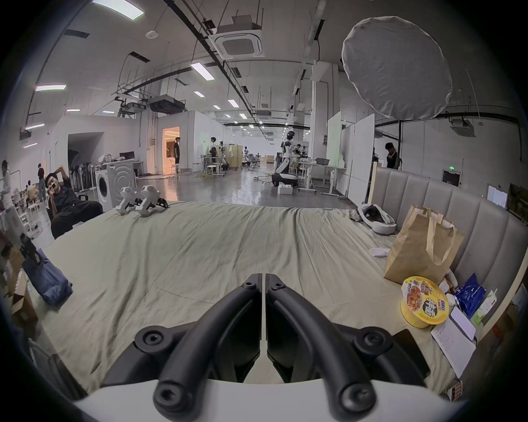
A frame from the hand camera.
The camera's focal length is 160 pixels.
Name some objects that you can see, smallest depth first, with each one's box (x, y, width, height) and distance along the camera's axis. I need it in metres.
- white VR headset: [358, 204, 38, 31], 0.683 m
- white robotic gripper device: [115, 187, 26, 28], 0.848 m
- white humanoid robot: [272, 131, 26, 56], 4.103 m

